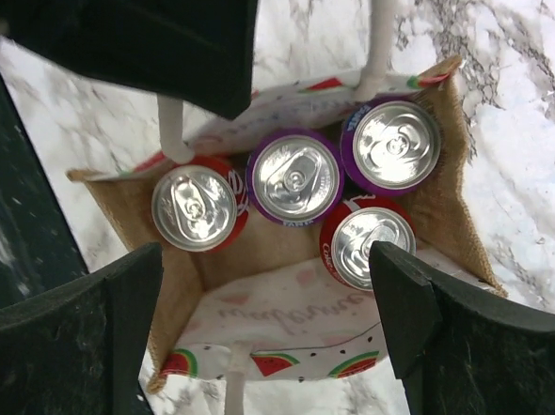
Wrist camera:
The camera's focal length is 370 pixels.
The bag located at x=451, y=195 lies at roughly 0.207 m from the camera.
The segment joining the bag located at x=451, y=195 and the point at x=325, y=222 has a length of 0.077 m.
Measured from the camera, the point at x=318, y=73 is 0.333 m away.
Going straight from the point at x=318, y=73 to the point at x=478, y=275 covers 0.217 m.
Taking depth into account, the point at x=554, y=30 and the point at x=17, y=176 are 0.514 m apart.
The point at x=312, y=274 lies at a distance from the point at x=184, y=279 of about 0.108 m.
The point at x=184, y=279 appears at a camera distance of 0.289 m.
The point at x=554, y=30 appears at a camera distance of 0.325 m.
